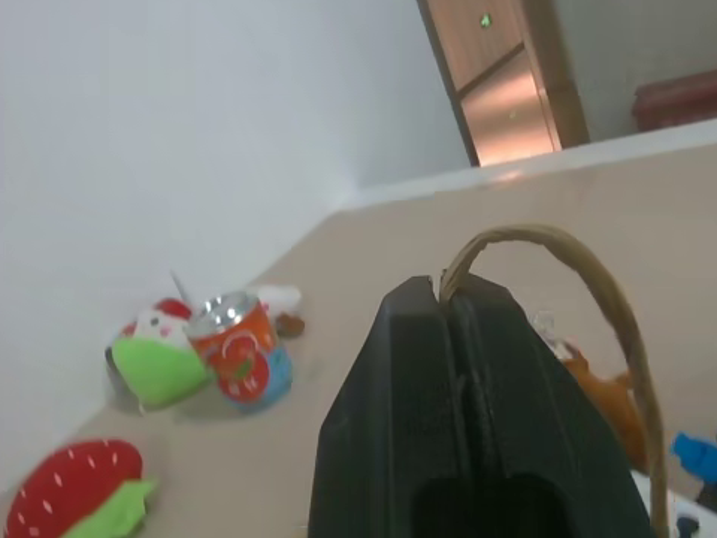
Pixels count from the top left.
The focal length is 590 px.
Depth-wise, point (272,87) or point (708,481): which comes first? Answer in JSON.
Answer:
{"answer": "point (708,481)"}
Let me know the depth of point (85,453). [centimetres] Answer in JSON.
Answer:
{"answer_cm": 43.2}
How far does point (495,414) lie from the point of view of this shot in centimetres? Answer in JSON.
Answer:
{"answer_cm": 6.2}
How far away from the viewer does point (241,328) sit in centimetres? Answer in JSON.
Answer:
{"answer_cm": 46.8}
